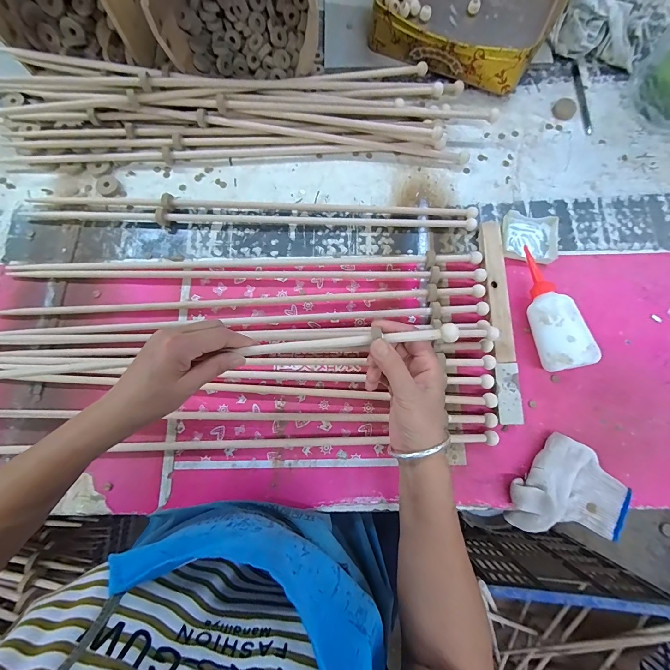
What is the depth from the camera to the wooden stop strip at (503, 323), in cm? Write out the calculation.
Edge pixels: (486, 221), (511, 426)
Physical span parallel to the image plane ≈ 29.4 cm
Span in pixels = √((511 − 486)² + (426 − 221)²) = 207 px
Focal length ≈ 310 px
Distance from the camera = focal length × physical span / span in pixels = 310 × 29.4 / 207 = 44.0 cm
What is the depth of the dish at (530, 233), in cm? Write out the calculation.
Edge pixels: (502, 236), (558, 236)
Physical span parallel to the image plane ≈ 8.5 cm
Span in pixels = 558 − 502 = 56 px
Distance from the camera = focal length × physical span / span in pixels = 310 × 8.5 / 56 = 47.1 cm
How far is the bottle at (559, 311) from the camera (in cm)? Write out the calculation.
Edge pixels: (527, 246), (565, 370)
Physical span parallel to the image plane ≈ 18.0 cm
Span in pixels = √((565 − 527)² + (370 − 246)²) = 130 px
Distance from the camera = focal length × physical span / span in pixels = 310 × 18.0 / 130 = 42.9 cm
